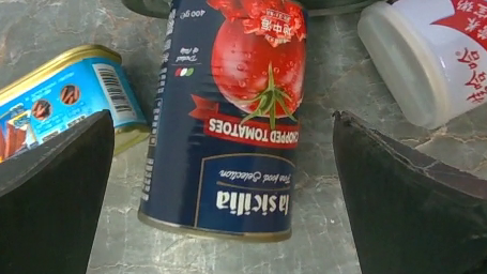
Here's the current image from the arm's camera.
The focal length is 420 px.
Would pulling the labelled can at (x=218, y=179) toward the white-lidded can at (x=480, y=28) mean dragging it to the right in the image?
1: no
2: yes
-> 2
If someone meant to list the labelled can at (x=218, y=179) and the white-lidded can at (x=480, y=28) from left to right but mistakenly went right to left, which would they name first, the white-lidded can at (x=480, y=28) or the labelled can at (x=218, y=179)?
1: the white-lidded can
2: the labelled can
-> 1
